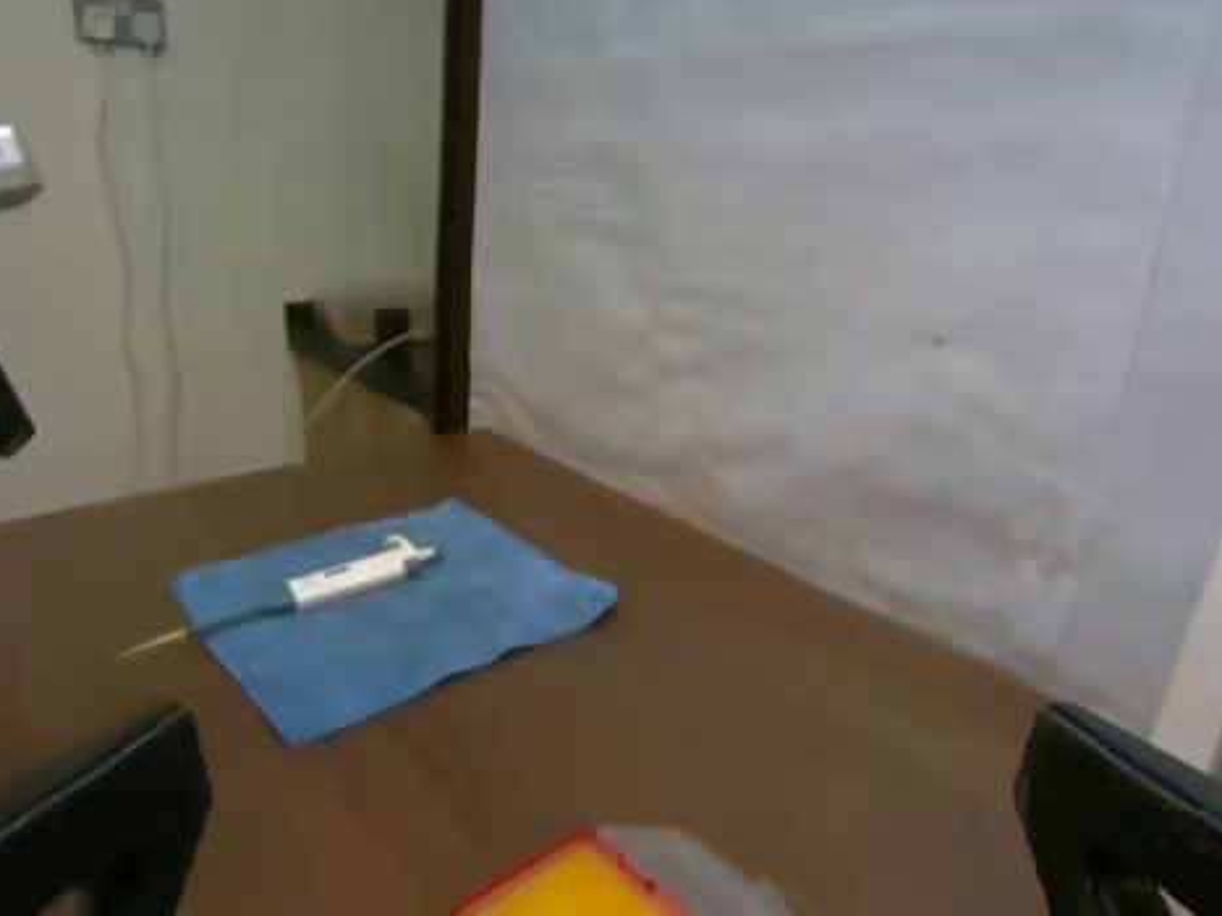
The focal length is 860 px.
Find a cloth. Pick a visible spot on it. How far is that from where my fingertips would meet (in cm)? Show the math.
Where the fingertips would meet: pixel (615, 715), depth ≈ 9.9 cm
Cloth: pixel (336, 663), depth ≈ 67.5 cm
Forward = object depth - fingertip depth = 67.5 - 9.9 = 57.6 cm
Right of the fingertips ≈ -21.8 cm
Down from the fingertips ≈ 13.6 cm
Total distance = √(forward² + right² + down²) = √(57.6² + (-21.8)² + 13.6²) = 63.1 cm
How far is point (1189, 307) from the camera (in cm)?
55.8
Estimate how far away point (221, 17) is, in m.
1.706
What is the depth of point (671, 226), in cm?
90.5
